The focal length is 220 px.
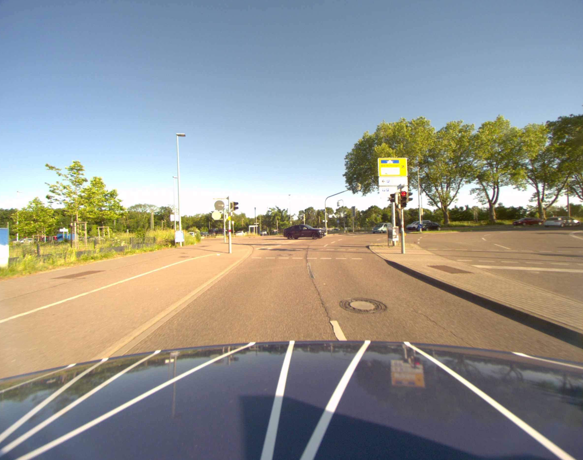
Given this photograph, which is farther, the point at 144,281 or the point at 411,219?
the point at 411,219

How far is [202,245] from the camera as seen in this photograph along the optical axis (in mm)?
18556

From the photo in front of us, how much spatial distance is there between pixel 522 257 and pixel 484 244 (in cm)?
568

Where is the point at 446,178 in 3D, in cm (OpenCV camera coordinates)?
(3311, -1110, 4757)

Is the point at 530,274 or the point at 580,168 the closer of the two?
the point at 530,274

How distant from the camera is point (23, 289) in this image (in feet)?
19.6

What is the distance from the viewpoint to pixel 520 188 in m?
45.6

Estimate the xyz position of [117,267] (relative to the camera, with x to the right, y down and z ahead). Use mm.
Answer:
(-6802, 1490, 8765)

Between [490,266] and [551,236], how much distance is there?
57.6 ft

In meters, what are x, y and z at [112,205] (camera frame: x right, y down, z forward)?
(-16.56, -2.30, 20.73)

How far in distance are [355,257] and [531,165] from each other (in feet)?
223

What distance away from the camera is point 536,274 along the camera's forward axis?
6881 mm

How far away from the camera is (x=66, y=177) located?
42.7 feet

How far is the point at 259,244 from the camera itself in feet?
67.7

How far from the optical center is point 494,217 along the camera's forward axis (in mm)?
48911

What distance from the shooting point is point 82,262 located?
31.0ft

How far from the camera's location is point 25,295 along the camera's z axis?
545 cm

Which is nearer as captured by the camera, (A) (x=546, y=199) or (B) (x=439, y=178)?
(B) (x=439, y=178)

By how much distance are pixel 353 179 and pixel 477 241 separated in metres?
34.3

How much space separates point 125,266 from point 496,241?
23093mm

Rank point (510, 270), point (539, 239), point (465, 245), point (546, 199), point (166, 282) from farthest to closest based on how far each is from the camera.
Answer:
point (546, 199)
point (539, 239)
point (465, 245)
point (510, 270)
point (166, 282)

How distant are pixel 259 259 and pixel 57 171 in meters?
12.6

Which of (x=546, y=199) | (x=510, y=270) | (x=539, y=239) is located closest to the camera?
(x=510, y=270)
